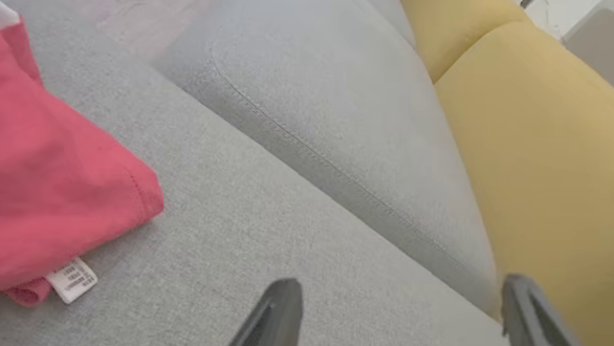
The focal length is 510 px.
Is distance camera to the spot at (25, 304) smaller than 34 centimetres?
Yep.
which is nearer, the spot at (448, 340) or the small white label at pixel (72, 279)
The small white label at pixel (72, 279).
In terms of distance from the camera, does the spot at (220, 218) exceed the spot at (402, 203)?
Nope.
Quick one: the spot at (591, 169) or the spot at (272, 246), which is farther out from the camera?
The spot at (591, 169).
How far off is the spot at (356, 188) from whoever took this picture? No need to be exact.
65 centimetres.
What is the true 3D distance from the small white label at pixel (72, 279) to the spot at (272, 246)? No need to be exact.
14 centimetres.
